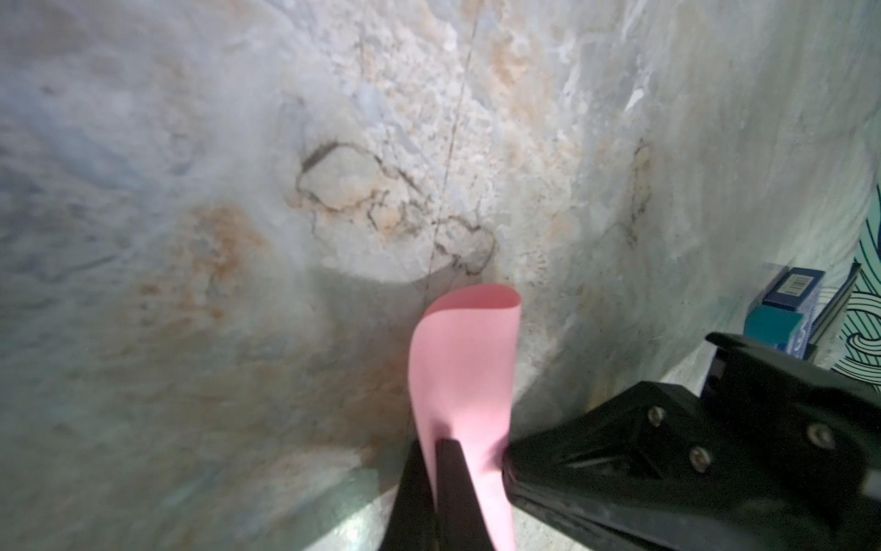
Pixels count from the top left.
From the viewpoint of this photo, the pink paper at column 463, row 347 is 10 centimetres away.
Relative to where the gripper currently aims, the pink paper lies 1 centimetre right and 3 centimetres up.
